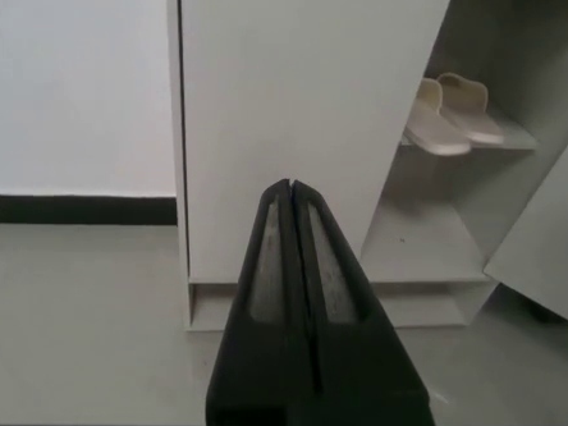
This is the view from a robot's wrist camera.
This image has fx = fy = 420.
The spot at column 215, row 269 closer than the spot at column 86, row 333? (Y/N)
Y
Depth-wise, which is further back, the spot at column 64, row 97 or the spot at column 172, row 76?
the spot at column 64, row 97
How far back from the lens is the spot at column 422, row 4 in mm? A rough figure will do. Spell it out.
three hundred thirty millimetres
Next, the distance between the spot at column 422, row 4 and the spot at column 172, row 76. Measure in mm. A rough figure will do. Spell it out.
two hundred two millimetres
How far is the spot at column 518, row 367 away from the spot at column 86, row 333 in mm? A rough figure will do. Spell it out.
six hundred thirty-five millimetres
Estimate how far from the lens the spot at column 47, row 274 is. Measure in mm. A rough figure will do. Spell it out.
six hundred forty-one millimetres
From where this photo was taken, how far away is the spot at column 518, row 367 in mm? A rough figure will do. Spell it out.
six hundred forty-six millimetres
